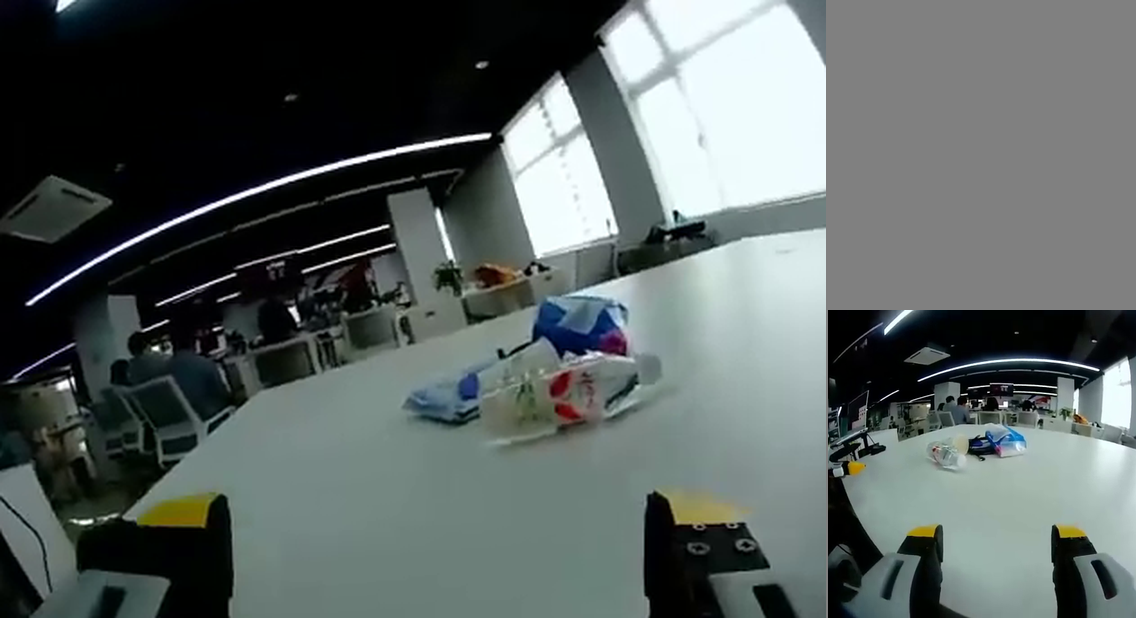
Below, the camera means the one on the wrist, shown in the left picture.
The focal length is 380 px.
The range from the camera to the white table at (472, 530) is 22 cm.
For pixel (277, 553) versus pixel (186, 428), closer to the camera is pixel (277, 553).
The camera is separated from pixel (583, 146) by 353 cm.
Pixel (761, 440) is at a depth of 17 cm.
